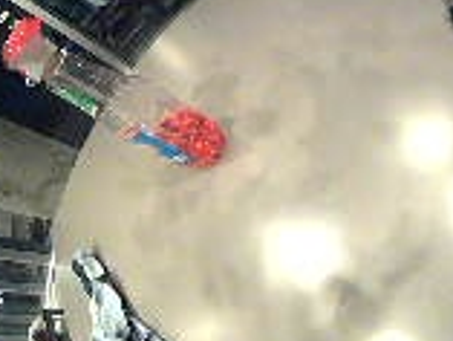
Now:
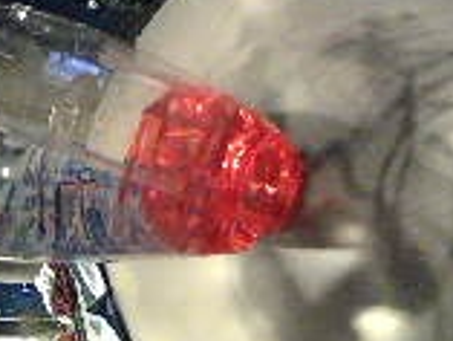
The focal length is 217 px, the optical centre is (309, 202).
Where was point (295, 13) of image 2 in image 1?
[198, 89]
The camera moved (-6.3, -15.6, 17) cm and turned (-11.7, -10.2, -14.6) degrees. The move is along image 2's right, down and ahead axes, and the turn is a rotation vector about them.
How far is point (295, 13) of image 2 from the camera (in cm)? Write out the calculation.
Same point in image 1: (198, 89)
Lens distortion: too large to triangulate
Estimated depth: about 12.3 cm
